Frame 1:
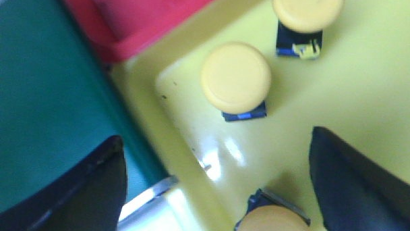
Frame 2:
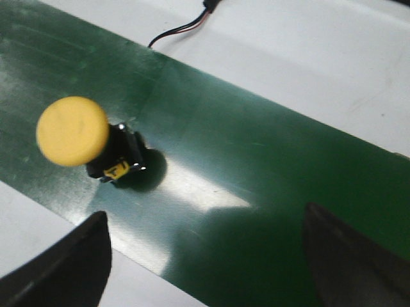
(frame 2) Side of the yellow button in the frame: left.
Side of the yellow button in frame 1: right.
